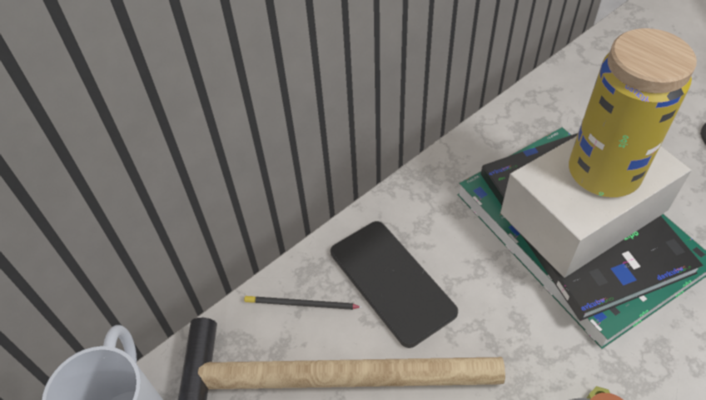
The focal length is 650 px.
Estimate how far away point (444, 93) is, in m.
1.071
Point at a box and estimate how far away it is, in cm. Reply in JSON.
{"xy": [582, 213], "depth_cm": 60.4}
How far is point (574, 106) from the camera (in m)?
0.834
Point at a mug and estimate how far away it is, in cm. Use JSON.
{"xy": [101, 373], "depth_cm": 58.0}
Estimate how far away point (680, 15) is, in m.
0.936
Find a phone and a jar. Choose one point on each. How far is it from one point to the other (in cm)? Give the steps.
Phone: at (394, 283), depth ≈ 67.7 cm
Jar: at (630, 111), depth ≈ 52.3 cm
Gap in the image plane ≈ 24.0 cm
Depth gap = 67.7 - 52.3 = 15.4 cm
Distance = √(gap in the image plane² + depth gap²) = √(24.0² + 15.4²) = 28.5 cm
